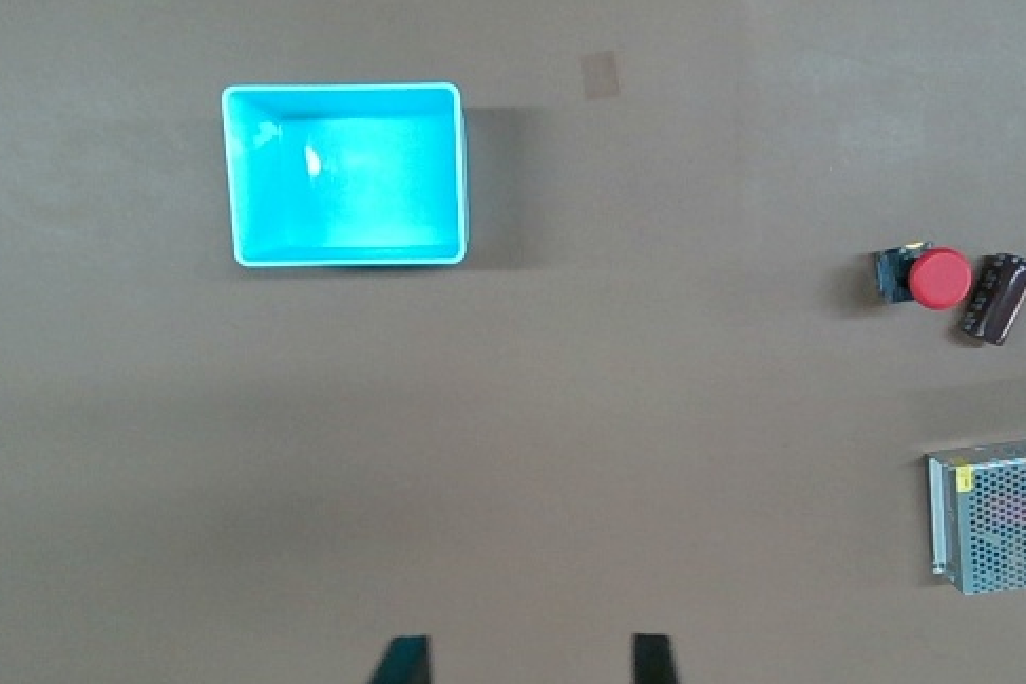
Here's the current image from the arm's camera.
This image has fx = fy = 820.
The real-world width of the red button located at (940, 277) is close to 3.9 cm.
